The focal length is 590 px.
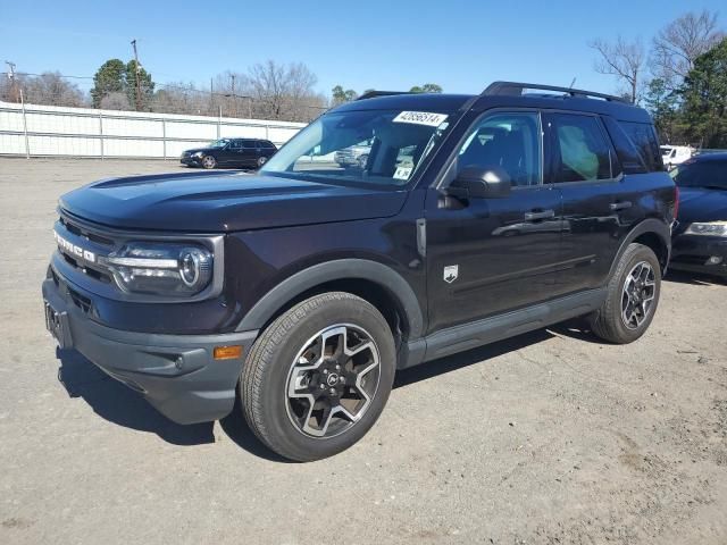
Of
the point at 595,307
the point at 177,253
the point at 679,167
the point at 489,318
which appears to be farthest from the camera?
the point at 679,167

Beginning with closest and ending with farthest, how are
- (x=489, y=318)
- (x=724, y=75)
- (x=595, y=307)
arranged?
1. (x=489, y=318)
2. (x=595, y=307)
3. (x=724, y=75)

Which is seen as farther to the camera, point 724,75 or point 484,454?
point 724,75

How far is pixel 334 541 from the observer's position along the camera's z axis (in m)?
2.50

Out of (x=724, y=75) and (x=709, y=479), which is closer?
(x=709, y=479)

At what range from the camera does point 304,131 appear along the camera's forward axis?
4.57 meters

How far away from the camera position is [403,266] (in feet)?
10.4

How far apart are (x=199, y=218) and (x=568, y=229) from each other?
104 inches

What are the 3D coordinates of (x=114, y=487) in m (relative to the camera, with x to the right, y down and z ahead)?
(-1.18, 1.02, 2.79)

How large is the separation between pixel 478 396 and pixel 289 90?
56247 mm

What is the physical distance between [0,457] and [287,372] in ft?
5.07

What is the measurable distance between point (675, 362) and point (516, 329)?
1707 mm

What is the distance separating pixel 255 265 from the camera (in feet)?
8.67

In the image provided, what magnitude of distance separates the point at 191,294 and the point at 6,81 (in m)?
38.7

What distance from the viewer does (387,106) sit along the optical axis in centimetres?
403

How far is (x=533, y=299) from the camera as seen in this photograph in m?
4.02

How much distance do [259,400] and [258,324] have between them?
37 cm

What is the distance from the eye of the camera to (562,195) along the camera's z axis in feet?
13.3

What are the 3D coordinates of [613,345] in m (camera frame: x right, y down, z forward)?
(2.16, 0.63, 5.07)

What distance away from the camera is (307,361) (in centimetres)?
296

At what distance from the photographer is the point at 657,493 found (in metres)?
2.92

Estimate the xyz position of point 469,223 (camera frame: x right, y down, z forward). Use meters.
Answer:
(0.62, -0.29, 3.43)

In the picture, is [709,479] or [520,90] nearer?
[709,479]
